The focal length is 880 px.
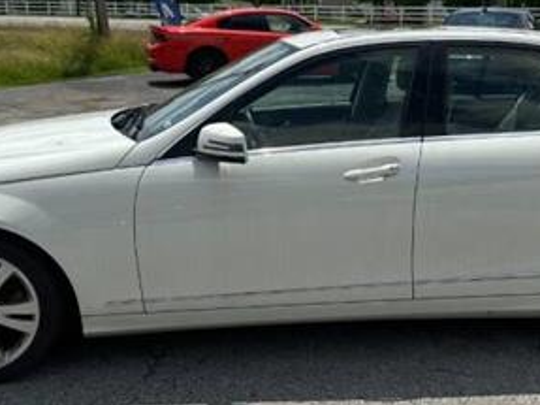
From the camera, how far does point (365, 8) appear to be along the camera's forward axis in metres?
49.6

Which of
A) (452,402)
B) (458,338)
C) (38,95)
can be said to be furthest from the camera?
(38,95)

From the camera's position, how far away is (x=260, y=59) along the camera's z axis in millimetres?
4290

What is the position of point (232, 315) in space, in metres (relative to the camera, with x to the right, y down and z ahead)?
(-0.16, 0.49, 3.90)

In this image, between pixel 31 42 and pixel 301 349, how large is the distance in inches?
768

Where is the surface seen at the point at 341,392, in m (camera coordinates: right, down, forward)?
(0.31, 0.80, 3.76)

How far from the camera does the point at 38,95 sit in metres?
15.6

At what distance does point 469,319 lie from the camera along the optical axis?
4.28 metres

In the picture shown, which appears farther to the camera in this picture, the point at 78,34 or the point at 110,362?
the point at 78,34

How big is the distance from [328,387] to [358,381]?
0.47ft

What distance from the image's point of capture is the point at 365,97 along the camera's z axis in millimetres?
3939

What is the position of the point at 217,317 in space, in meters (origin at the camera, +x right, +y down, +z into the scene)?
(-0.22, 0.50, 3.91)

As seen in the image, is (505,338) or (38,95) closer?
(505,338)

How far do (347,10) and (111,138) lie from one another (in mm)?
43890

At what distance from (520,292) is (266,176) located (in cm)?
126

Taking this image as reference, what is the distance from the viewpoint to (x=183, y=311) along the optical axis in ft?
12.7

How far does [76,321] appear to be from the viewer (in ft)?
13.2

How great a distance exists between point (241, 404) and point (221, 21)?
45.3ft

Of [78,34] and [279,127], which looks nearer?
[279,127]

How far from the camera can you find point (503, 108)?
392 centimetres

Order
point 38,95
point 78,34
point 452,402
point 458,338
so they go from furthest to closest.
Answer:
point 78,34 → point 38,95 → point 458,338 → point 452,402

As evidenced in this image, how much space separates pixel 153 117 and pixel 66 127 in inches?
20.5

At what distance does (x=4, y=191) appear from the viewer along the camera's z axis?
3.78 metres
